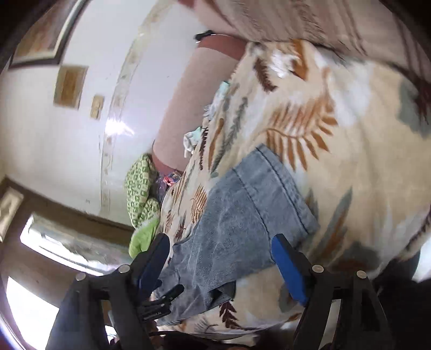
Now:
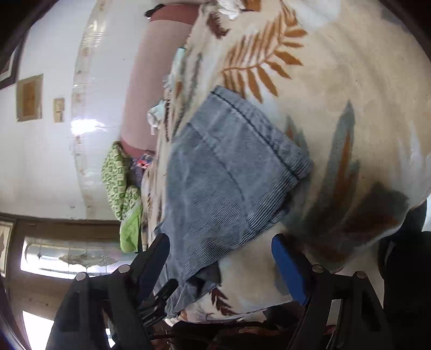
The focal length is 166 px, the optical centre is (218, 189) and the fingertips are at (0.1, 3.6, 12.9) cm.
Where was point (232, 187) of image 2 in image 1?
[262, 229]
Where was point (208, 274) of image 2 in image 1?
[226, 289]
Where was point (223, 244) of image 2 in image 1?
[246, 268]
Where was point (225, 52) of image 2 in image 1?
[271, 111]
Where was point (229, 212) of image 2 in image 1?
[255, 246]
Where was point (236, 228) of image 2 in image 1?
[260, 258]
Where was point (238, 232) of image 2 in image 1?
[260, 261]
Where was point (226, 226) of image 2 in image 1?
[251, 255]
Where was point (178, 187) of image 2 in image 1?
[215, 218]
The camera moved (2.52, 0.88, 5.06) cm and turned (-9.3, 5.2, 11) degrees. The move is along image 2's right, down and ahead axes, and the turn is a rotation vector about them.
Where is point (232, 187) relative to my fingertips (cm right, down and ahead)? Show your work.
Match in image 1: (262, 229)
Lens distortion: too large to triangulate
Estimated depth ≈ 14.3 cm
Right of the camera = (x - centre x) * depth / focal length = (232 - 218) * 14.3 / 166 = 1.2 cm
Down from the camera = (y - centre y) * depth / focal length = (187 - 189) * 14.3 / 166 = -0.2 cm
Offset = (right, down, depth) - fingertips = (1.2, -0.2, 14.3) - (0.1, 3.6, 12.9) = (1.1, -3.8, 1.4) cm
Between the fingers? no
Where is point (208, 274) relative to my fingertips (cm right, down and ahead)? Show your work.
Match in image 1: (226, 289)
Lens distortion: too large to triangulate
Estimated depth ≈ 17.8 cm
Right of the camera ≈ -1.3 cm
Down from the camera ≈ 10.1 cm
Offset = (right, down, depth) - fingertips = (-1.3, 10.1, 17.8) - (0.1, 3.6, 12.9) = (-1.4, 6.5, 4.9) cm
Between the fingers? no
